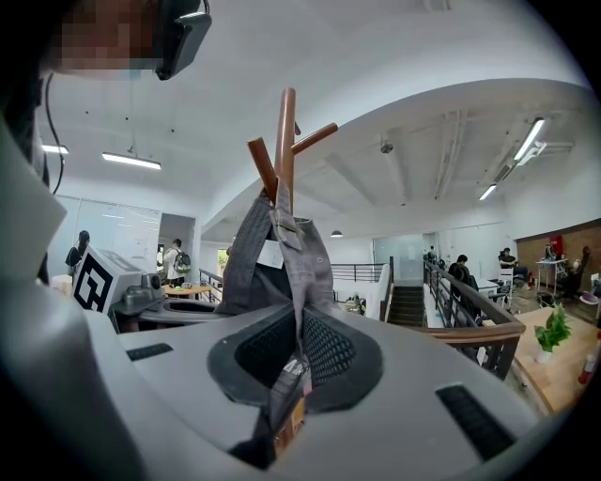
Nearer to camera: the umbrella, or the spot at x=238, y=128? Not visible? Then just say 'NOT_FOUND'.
NOT_FOUND
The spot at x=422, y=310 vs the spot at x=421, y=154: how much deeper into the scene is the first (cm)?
123 centimeters.
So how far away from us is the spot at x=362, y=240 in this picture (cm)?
637 centimeters.
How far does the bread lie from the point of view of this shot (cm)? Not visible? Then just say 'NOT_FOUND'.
NOT_FOUND
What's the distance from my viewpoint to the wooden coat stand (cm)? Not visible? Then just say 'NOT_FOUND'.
22 centimeters.
